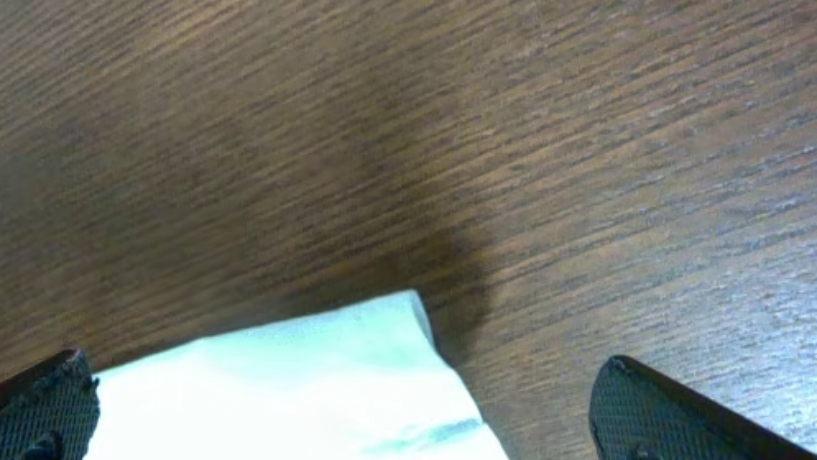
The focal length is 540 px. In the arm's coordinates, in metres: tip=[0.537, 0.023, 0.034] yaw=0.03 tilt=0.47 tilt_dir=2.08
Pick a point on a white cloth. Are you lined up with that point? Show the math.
White cloth: at (321, 398)
Going straight down, the gripper lands at: (381, 321)
Offset right in the picture: about -0.016 m
Offset up in the picture: about -0.022 m
Picture right, in the arm's axes = (cos(yaw), sin(yaw)) = (cos(0.03), sin(0.03)) = (1.000, 0.030)
Picture up, in the arm's axes = (-sin(yaw), cos(yaw)) = (-0.030, 1.000)
Move = offset right * picture right + offset up * picture up = -0.016 * (1.000, 0.030) + (-0.022) * (-0.030, 1.000) = (-0.015, -0.022) m
Target = tip + move = (0.537, 0.023) + (-0.015, -0.022) = (0.522, 0.001) m
Length of the move = sqrt((-0.015)^2 + (-0.022)^2) = 0.027 m
Lined up (within 0.02 m)? 0.027 >= 0.02, so no
